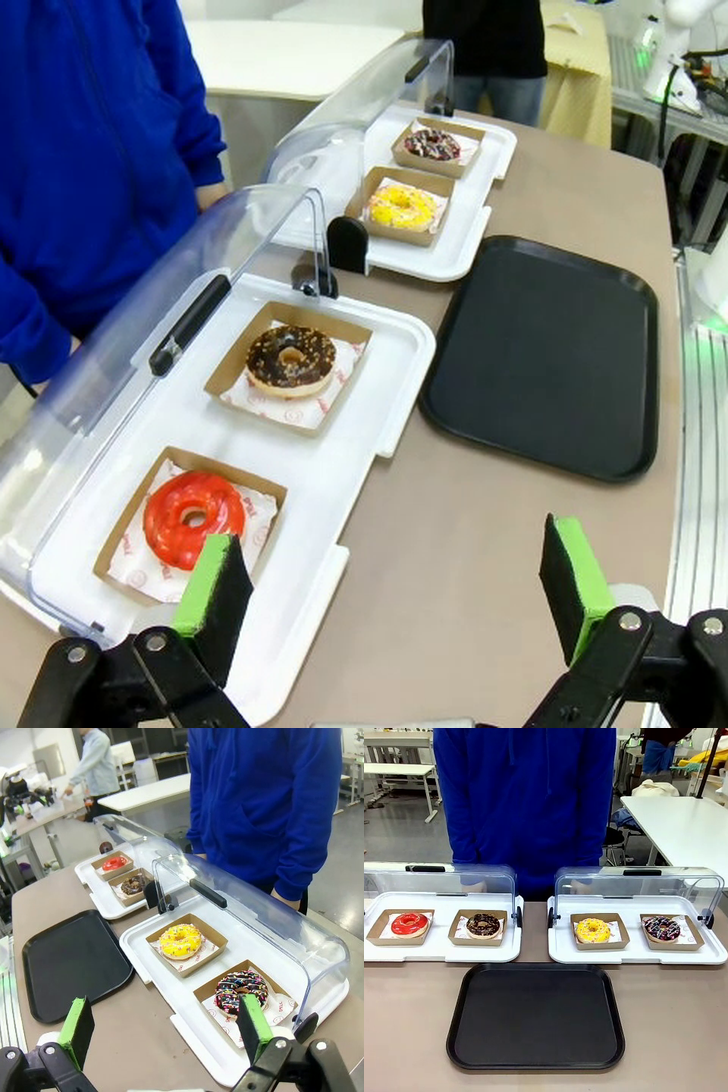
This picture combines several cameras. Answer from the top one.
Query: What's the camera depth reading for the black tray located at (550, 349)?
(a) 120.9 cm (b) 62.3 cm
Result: b
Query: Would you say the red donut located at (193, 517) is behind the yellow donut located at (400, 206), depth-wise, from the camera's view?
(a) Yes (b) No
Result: b
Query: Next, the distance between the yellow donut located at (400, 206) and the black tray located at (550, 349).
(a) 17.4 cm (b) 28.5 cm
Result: b
